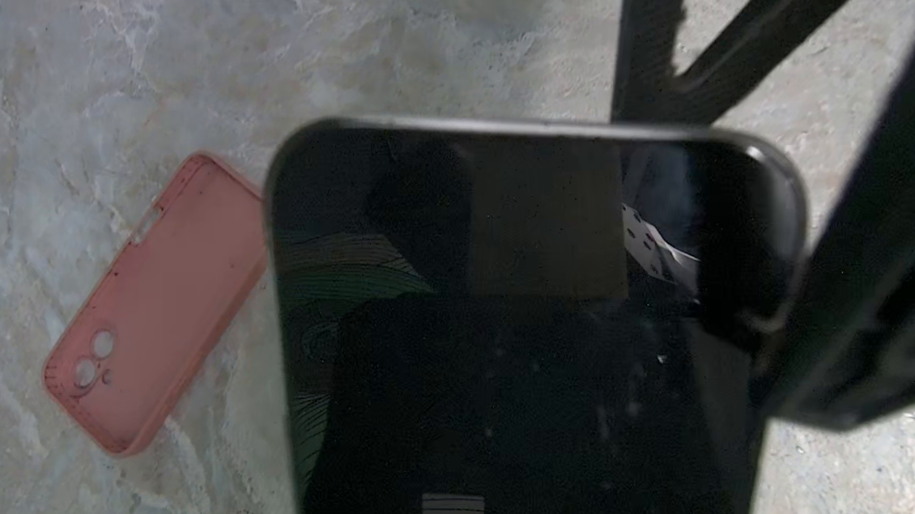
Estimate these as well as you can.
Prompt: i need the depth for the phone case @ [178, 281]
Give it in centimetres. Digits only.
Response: 30.1

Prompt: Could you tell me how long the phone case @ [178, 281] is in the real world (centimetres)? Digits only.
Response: 15.3

